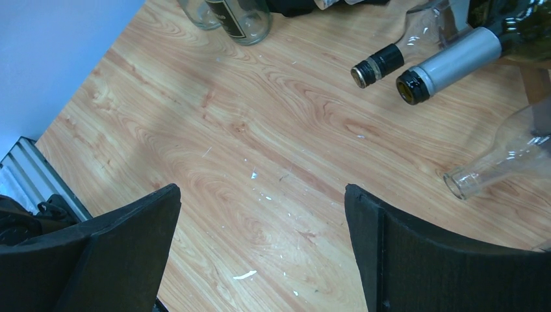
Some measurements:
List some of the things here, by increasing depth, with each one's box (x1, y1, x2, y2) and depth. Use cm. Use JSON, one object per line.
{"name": "green wine bottle", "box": [396, 0, 551, 105], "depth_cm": 19.8}
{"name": "clear glass bottle", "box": [443, 97, 551, 200], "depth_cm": 24.4}
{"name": "clear glass bottle", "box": [351, 0, 472, 88], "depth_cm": 28.8}
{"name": "clear glass bottle", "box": [205, 0, 272, 46], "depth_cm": 44.3}

